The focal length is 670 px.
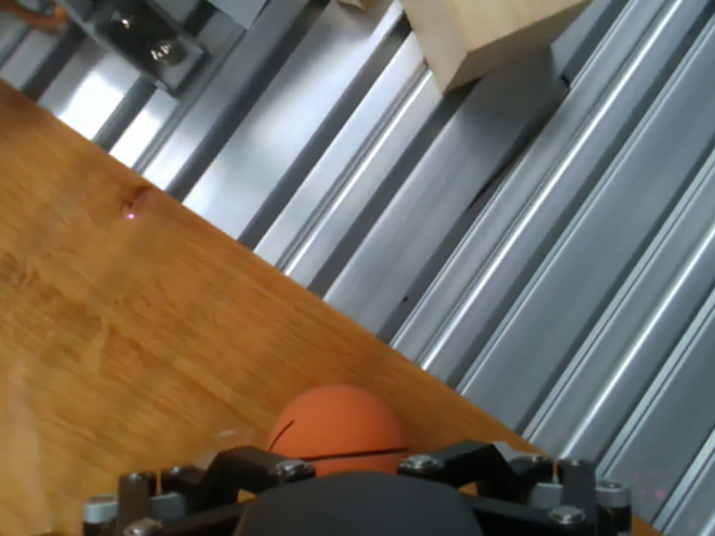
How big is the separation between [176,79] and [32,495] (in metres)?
0.198

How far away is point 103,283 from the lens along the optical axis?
1.016 ft

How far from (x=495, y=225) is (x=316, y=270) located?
89mm

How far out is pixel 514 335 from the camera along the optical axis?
0.324 metres

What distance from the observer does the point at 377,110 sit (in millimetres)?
322

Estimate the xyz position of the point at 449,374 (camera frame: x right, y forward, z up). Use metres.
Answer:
(0.044, 0.321, -0.051)

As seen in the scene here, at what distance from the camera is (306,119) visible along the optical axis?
0.320 meters

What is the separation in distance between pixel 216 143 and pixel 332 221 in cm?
6.5

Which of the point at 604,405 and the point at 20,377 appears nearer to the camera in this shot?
the point at 20,377

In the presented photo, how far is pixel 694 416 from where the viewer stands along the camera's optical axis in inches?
12.98

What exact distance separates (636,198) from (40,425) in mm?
299

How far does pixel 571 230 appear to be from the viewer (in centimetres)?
32.8

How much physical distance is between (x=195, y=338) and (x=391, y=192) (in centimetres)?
11.4

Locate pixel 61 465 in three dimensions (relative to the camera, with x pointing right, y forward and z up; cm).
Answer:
(-13.3, 30.7, -8.9)

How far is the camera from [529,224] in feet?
1.071

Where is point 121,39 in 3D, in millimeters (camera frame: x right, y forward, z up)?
(-101, 289, 97)

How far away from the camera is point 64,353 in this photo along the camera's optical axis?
308mm

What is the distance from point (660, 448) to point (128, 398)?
254 millimetres

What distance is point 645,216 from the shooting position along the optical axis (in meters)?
0.330
